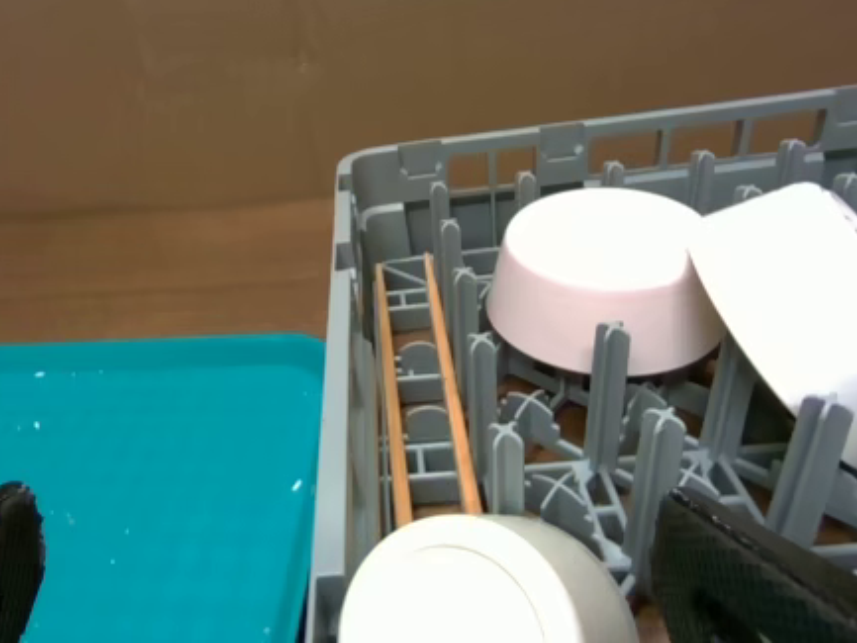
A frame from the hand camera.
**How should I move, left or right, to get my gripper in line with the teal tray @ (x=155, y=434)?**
left

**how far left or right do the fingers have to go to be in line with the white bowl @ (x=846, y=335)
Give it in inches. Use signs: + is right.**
6.6

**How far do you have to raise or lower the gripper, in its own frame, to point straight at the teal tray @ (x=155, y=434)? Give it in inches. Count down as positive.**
6.3

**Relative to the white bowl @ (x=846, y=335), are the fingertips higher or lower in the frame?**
Lower

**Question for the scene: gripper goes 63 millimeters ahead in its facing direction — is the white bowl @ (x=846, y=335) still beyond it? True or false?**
True

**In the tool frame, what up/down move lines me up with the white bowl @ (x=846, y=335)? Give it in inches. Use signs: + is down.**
1.3

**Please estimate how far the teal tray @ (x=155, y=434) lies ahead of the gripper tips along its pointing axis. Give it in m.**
0.227

